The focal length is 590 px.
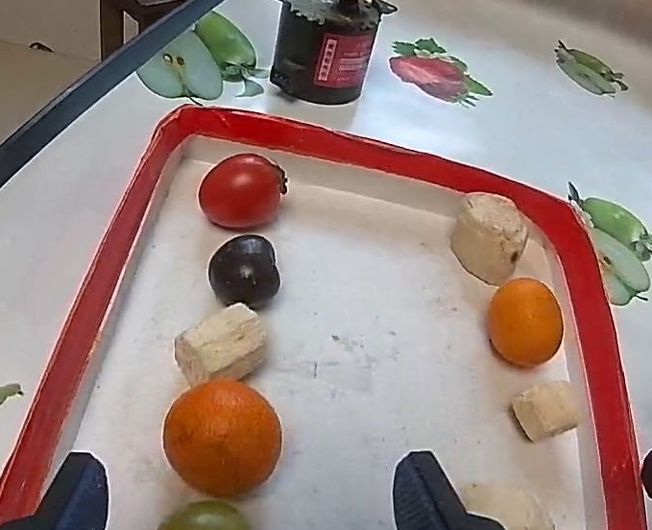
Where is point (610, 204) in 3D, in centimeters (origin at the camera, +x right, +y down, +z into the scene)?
(18.3, -4.1, 34.9)

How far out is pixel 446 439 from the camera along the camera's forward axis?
21.1cm

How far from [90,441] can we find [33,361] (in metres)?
0.039

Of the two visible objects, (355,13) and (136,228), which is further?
(355,13)

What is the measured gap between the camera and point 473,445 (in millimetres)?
212

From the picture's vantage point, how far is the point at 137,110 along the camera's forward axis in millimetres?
279

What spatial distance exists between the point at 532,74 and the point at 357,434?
1.197ft

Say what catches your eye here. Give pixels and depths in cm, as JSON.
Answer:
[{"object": "pale cork-like block", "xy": [219, 342], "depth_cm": 19.0}, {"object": "dark jar", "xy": [329, 52], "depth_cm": 32.0}, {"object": "red-rimmed tray", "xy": [596, 297], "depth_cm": 24.9}, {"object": "dark plum", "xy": [243, 270], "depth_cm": 21.5}, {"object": "red tomato", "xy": [241, 191], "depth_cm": 23.8}]

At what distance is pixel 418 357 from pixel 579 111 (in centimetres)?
29.9

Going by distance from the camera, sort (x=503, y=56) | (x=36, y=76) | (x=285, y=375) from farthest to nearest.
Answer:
1. (x=36, y=76)
2. (x=503, y=56)
3. (x=285, y=375)

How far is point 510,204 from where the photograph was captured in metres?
0.272

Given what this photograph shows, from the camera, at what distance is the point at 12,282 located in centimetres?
20.4

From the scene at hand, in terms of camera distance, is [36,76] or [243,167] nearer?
[243,167]

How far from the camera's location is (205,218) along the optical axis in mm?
257

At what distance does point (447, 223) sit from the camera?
0.290 m

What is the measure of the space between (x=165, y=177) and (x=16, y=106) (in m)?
1.510

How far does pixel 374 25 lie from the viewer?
32.0 centimetres

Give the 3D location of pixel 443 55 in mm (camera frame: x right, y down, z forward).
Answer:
(93, -161, 430)
